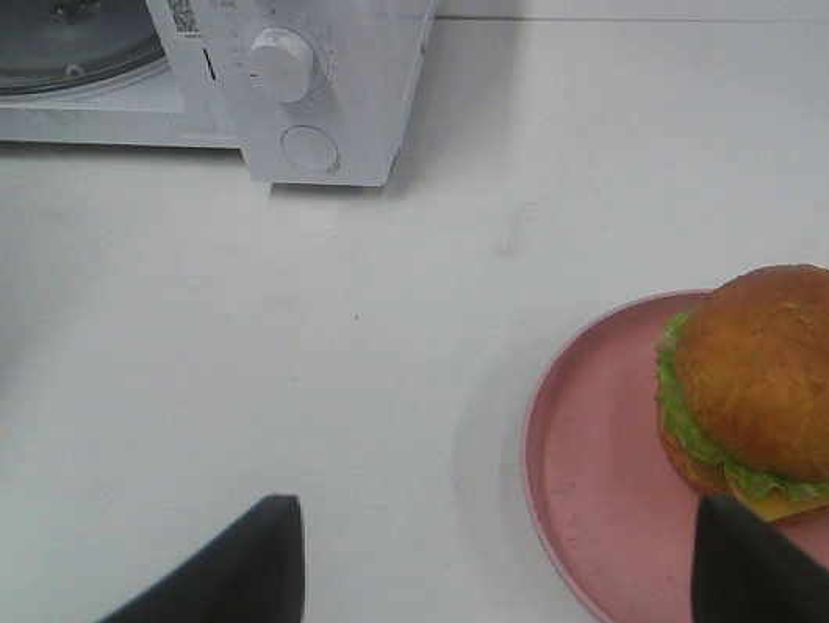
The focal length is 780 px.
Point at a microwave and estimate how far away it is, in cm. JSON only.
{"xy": [304, 85], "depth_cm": 44.6}
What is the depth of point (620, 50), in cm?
64.3
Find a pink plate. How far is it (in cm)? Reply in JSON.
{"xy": [613, 509], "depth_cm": 37.0}
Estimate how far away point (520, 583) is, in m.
0.357
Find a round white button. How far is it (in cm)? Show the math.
Pixel: (279, 55)
Edge pixels: (246, 65), (313, 65)
Span in the image = 313 - 246 = 67 px
Real span ~ 3.7 cm
Distance = focal length * real span / span in the image = 780 * 3.7 / 67 = 43.1 cm
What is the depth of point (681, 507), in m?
0.370
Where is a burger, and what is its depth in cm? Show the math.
Pixel: (790, 395)
Edge pixels: (756, 271), (819, 507)
Span in the image = sqrt((819 - 756)**2 + (507 - 271)**2) = 244 px
Real span ~ 10.1 cm
Distance = focal length * real span / span in the image = 780 * 10.1 / 244 = 32.3 cm
